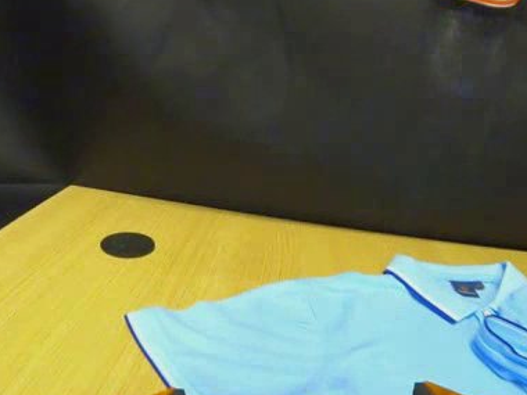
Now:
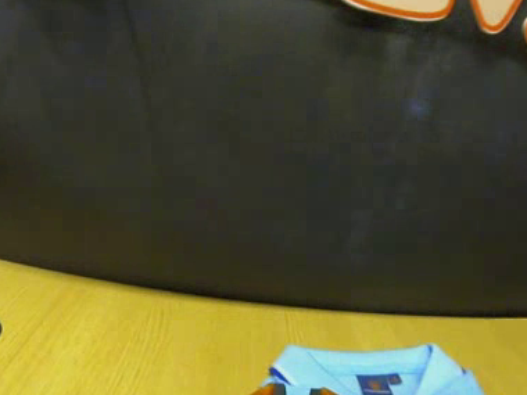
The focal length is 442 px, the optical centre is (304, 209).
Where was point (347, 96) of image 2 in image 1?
[442, 64]
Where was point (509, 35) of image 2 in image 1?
out of view
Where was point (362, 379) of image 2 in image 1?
[454, 283]
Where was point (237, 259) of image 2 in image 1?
[352, 191]
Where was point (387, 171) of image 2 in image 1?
[471, 123]
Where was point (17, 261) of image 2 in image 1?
[155, 194]
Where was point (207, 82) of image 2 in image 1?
[336, 48]
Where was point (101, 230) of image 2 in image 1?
[240, 165]
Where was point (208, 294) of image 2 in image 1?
[324, 222]
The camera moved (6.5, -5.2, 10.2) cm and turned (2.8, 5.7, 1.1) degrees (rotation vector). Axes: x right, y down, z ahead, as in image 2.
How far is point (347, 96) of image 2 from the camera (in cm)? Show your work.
Same point in image 1: (442, 64)
Lens distortion: too large to triangulate
Depth by eye ≈ 36.7 cm
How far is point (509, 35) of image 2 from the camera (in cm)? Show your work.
Same point in image 1: out of view, so can't triangulate
Depth by eye ≈ 36.7 cm
